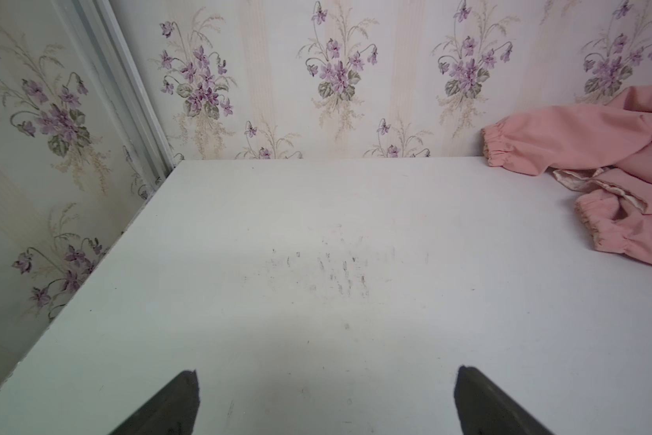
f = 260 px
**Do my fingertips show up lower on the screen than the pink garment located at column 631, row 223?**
Yes.

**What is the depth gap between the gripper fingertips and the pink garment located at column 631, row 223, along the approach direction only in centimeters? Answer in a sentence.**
Depth-wise, along the approach, the pink garment located at column 631, row 223 lies in front of the fingers by 19.5 centimeters.

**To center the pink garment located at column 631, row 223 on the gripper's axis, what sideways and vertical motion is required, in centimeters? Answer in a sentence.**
The in-plane displacement from the gripper axis to the pink garment located at column 631, row 223 amounts to 33.2 centimeters to the right and 3.3 centimeters down.

